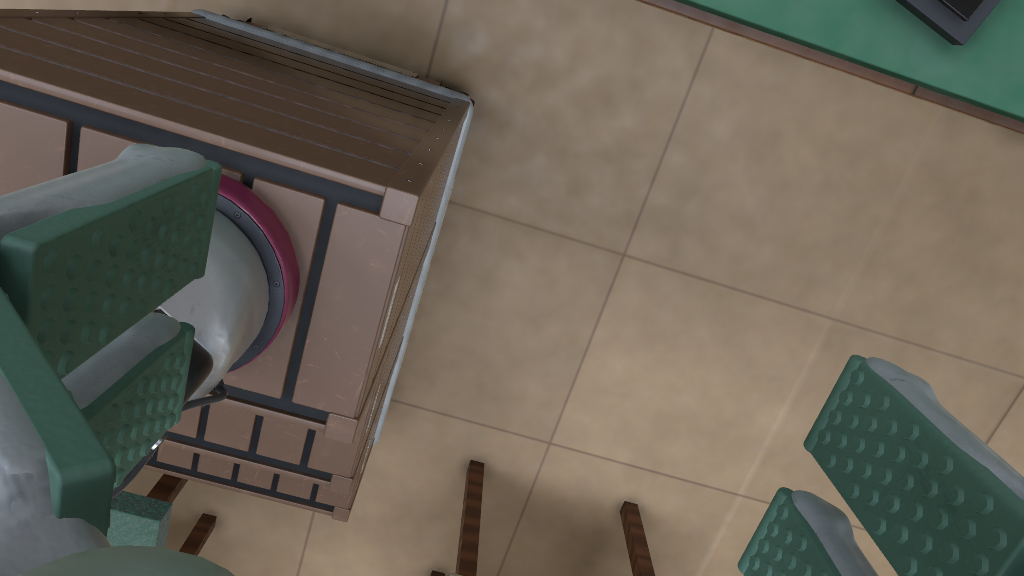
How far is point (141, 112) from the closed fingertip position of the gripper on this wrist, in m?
0.56

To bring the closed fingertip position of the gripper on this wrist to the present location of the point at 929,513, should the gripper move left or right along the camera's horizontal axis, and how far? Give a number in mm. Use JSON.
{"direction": "right", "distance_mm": 59}

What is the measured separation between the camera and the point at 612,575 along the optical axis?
1829 mm

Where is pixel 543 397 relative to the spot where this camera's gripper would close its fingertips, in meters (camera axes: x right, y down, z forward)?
(0.074, 0.239, 1.510)

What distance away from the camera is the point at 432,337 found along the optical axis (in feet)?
5.20

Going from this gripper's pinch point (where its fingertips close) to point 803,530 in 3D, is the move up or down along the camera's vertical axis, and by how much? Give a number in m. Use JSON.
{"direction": "down", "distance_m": 0.025}

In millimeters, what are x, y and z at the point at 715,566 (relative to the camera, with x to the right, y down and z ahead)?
(530, 725, 1816)

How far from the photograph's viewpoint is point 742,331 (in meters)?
1.57

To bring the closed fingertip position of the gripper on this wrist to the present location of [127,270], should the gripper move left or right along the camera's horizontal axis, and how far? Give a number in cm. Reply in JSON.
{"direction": "left", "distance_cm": 5.0}

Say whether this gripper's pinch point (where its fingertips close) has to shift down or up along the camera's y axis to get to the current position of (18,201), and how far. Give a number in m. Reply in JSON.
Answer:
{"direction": "up", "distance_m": 0.028}

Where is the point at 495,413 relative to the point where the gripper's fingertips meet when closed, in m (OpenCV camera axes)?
(-0.039, 0.280, 1.526)

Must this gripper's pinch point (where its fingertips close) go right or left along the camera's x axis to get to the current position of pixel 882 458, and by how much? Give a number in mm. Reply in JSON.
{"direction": "right", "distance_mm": 59}

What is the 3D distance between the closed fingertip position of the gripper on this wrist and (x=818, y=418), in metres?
0.06

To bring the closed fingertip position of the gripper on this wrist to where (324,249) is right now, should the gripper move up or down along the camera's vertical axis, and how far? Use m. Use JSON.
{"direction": "up", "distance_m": 0.052}

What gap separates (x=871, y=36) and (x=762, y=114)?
0.78 meters

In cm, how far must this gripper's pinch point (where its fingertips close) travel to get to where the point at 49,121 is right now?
60.0

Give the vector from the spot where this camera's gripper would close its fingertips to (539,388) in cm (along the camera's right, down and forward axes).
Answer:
(6.5, 21.7, 150.1)

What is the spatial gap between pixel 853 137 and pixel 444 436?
1.11m

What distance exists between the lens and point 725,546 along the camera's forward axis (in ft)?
5.88

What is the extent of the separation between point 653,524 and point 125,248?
6.010ft
